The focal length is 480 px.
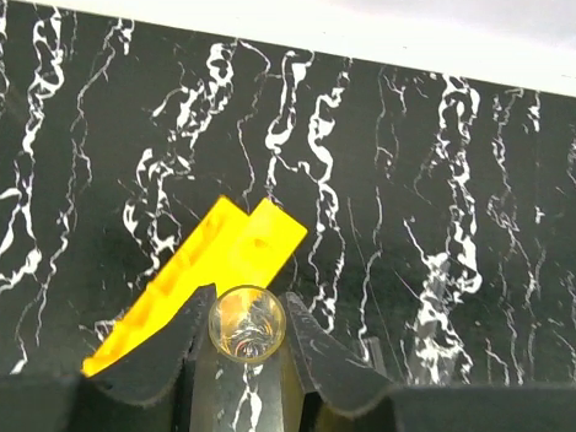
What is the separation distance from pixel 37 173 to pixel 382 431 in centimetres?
43.6

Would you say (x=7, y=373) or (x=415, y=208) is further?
(x=415, y=208)

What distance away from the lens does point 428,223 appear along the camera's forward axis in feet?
1.492

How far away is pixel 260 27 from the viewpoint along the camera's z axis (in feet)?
1.571

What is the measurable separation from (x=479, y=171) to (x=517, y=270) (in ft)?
0.331

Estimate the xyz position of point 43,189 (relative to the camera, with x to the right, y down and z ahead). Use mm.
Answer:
(-214, -23, 408)

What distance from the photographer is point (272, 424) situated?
0.390 metres

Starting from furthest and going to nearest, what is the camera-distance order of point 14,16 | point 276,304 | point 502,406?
1. point 14,16
2. point 276,304
3. point 502,406

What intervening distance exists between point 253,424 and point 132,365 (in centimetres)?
33.7

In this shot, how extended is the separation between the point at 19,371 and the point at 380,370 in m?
0.302

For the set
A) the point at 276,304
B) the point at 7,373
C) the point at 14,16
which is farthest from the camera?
the point at 14,16

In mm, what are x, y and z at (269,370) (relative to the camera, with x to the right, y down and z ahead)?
(-16, 131, 400)

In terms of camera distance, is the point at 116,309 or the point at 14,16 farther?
the point at 14,16

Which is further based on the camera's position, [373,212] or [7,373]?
[373,212]

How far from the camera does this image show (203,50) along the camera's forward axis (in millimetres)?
464

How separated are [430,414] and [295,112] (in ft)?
1.450

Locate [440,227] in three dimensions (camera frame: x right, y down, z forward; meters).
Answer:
(0.142, 0.011, 0.456)

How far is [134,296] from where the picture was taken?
1.306 feet

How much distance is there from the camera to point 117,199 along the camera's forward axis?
0.416 meters

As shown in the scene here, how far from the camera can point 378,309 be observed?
0.427 m

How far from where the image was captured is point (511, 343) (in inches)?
17.26

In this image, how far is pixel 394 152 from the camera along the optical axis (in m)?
0.468

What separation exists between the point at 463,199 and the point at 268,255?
0.751 feet
